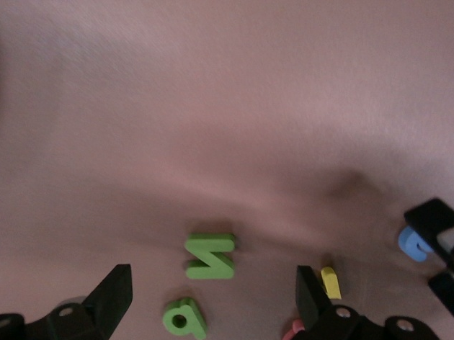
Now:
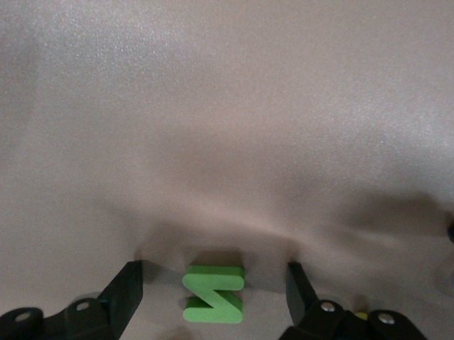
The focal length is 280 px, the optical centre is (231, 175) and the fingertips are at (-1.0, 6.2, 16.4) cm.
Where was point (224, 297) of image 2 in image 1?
[218, 257]
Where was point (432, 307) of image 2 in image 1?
[382, 261]
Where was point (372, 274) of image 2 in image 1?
[335, 235]
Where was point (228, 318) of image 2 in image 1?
[222, 274]
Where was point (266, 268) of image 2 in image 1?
[251, 234]
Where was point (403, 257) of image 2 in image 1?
[359, 222]
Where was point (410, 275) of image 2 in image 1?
[365, 235]
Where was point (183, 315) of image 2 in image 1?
[186, 273]
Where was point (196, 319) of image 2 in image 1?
[196, 276]
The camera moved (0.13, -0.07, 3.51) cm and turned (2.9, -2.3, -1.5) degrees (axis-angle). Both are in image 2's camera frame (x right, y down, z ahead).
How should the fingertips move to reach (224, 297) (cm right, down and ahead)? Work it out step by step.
Same point in image 1: (218, 257)
Lens distortion: small
Without the rotation = (218, 257) rotated by (-2.9, 2.3, 1.5) degrees = (227, 272)
Disparity in y = 272 - 297 = -25 px
Pixels from centre = 272 - 175 = 97 px
Depth = (focal length * move down - pixels from centre * move ahead) / disparity = (280 * (-0.07) - 97 * 3.51) / (-25) = (-19.6 - 340.47) / (-25) = -360.07 / (-25) = 14.4 cm
Right of the camera = (x - centre x) * depth / focal length = (224 - 231) * 14.4 / 280 = -0.4 cm
Down from the camera = (y - centre y) * depth / focal length = (297 - 175) * 14.4 / 280 = 6.3 cm
Offset = (right, down, depth) - fingertips = (-0.4, 6.3, 14.4) - (-1.0, 6.2, 16.4) = (0.6, 0.1, -2.0) cm
If I closed now, would that point be between the fingertips? yes
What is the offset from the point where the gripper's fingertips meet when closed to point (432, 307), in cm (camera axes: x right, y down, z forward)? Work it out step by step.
Same point in image 1: (382, 261)
Lens distortion: small
Without the rotation = (382, 261) rotated by (-2.9, 2.3, 1.5) degrees = (397, 283)
Disparity in x = 397 - 432 = -35 px
Pixels from centre = 397 - 231 = 166 px
Depth = (focal length * move right - pixels from centre * move ahead) / disparity = (280 * 0.13 - 166 * 3.51) / (-35) = (36.4 - 582.66) / (-35) = -546.26 / (-35) = 15.6 cm
Right of the camera = (x - centre x) * depth / focal length = (432 - 231) * 15.6 / 280 = 11.2 cm
Down from the camera = (y - centre y) * depth / focal length = (307 - 175) * 15.6 / 280 = 7.4 cm
Offset = (right, down, depth) - fingertips = (11.2, 7.4, 15.6) - (-1.0, 6.2, 16.4) = (12.2, 1.2, -0.8) cm
If I closed now, would that point be between the fingertips? no
